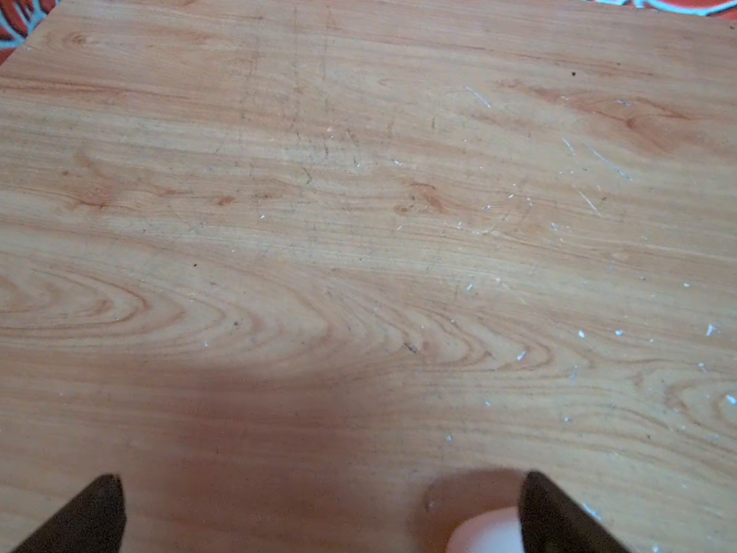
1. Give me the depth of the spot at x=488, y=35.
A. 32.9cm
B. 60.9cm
A
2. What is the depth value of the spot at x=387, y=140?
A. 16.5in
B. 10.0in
B
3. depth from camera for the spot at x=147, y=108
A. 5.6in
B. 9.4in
B
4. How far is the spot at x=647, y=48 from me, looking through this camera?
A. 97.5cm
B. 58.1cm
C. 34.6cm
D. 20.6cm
C
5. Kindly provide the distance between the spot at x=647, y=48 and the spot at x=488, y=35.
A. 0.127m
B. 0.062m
A
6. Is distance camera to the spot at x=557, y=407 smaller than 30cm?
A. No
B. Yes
B
